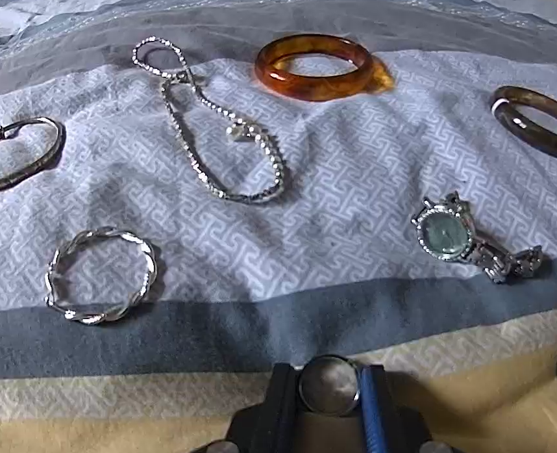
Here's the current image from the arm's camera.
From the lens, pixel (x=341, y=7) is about thirteen inches away.
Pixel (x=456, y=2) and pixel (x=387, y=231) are seventeen inches apart.
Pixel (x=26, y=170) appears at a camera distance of seven inches.
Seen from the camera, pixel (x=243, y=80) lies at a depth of nine inches.
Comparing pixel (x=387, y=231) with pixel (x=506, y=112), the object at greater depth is pixel (x=506, y=112).
